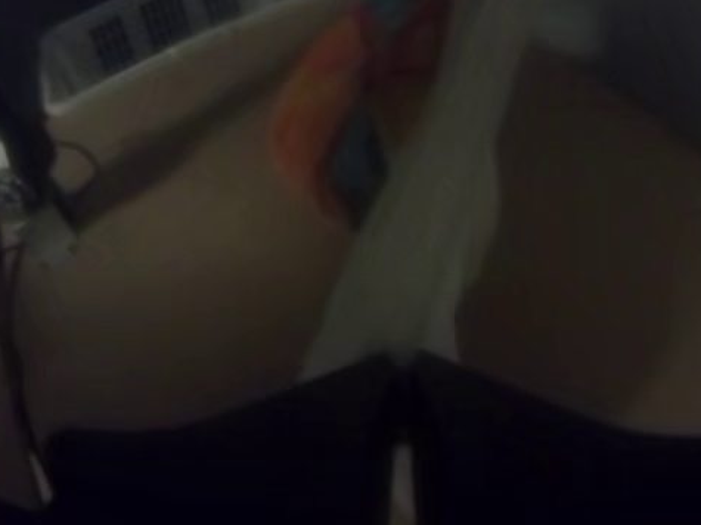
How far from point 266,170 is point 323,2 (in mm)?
399

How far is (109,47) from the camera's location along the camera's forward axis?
3.236ft

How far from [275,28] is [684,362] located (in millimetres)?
710

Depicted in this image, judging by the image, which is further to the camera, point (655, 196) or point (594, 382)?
point (655, 196)

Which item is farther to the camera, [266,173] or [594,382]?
[266,173]

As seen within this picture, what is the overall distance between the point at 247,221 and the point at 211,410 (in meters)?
0.19

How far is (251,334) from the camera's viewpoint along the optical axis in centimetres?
42.7

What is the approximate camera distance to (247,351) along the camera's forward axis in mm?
418

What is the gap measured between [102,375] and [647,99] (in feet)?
2.61

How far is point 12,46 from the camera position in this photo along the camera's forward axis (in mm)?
1120

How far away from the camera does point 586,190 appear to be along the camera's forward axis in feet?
1.55

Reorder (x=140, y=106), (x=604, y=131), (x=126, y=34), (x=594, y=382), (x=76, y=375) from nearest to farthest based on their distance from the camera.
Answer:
(x=594, y=382)
(x=76, y=375)
(x=604, y=131)
(x=140, y=106)
(x=126, y=34)

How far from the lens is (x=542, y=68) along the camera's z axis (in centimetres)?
60.0

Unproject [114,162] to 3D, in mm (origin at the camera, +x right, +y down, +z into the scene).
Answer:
(-303, -121, 587)

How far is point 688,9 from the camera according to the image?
1.629 feet

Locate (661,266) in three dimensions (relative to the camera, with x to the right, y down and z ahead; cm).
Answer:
(28.9, 0.7, 41.0)

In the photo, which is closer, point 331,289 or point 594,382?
point 594,382

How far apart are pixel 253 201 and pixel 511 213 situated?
26.0cm

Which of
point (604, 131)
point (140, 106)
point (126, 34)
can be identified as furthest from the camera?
point (126, 34)

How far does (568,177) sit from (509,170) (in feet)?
0.21

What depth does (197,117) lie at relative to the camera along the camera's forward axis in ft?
2.02

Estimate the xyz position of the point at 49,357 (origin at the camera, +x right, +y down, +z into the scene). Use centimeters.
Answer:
(-30.2, 9.7, 43.5)

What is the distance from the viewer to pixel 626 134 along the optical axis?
513 millimetres
